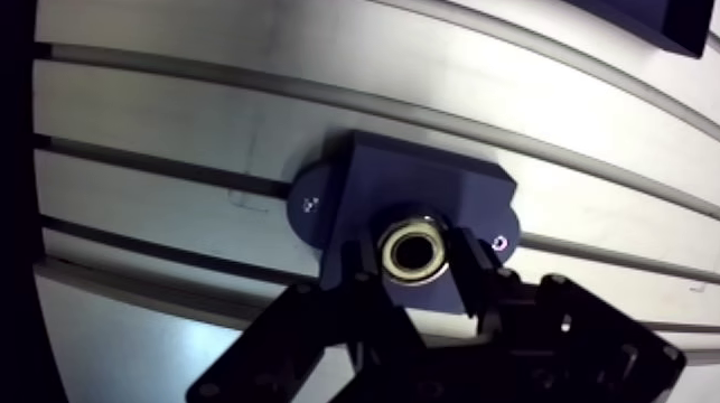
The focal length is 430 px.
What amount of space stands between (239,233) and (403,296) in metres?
0.09

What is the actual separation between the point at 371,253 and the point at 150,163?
12.4 centimetres

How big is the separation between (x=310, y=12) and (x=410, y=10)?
1.70 inches

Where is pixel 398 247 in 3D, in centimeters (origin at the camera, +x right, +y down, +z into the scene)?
(1.6, 1.9, 18.0)

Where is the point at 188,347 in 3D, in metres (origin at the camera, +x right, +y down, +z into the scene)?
(-0.100, 0.086, 0.228)

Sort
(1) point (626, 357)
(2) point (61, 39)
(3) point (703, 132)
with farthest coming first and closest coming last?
(3) point (703, 132), (2) point (61, 39), (1) point (626, 357)

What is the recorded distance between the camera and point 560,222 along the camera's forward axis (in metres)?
0.22

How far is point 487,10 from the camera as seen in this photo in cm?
17.3

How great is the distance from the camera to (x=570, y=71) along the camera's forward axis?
185 mm

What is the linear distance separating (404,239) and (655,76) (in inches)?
6.56

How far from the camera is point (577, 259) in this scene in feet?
0.76

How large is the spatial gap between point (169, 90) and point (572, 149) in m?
0.20

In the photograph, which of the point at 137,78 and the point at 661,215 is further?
the point at 661,215

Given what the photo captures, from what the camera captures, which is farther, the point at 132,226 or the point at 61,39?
the point at 132,226

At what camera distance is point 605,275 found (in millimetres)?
240

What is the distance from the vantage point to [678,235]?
232 mm

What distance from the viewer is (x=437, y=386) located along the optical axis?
8.1cm

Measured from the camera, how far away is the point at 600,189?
0.21 meters

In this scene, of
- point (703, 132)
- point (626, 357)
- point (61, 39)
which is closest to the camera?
point (626, 357)

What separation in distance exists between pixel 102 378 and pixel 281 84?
0.763ft

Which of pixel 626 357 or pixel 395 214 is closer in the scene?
pixel 626 357

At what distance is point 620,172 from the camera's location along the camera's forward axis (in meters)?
0.22

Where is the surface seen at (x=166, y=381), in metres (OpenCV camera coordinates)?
(-0.125, 0.117, 0.241)
